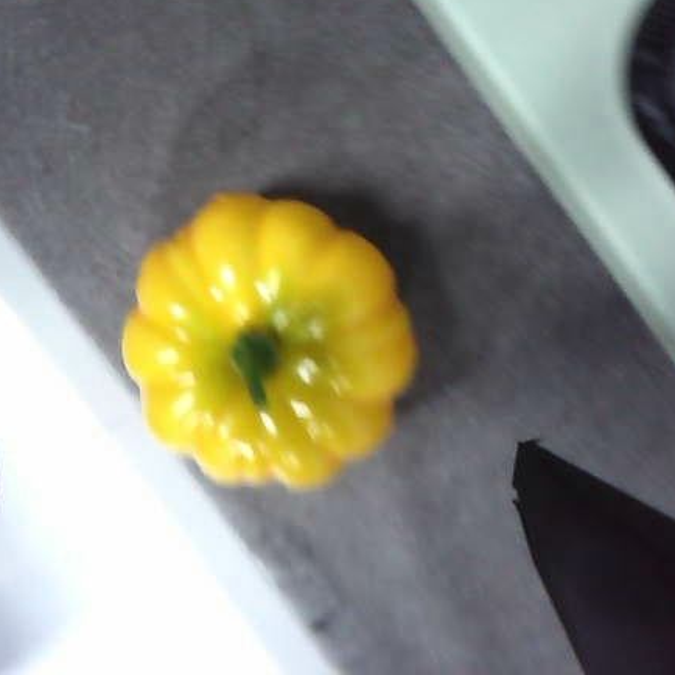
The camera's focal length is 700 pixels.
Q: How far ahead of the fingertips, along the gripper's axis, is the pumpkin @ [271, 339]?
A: 5.8 cm along the approach axis.
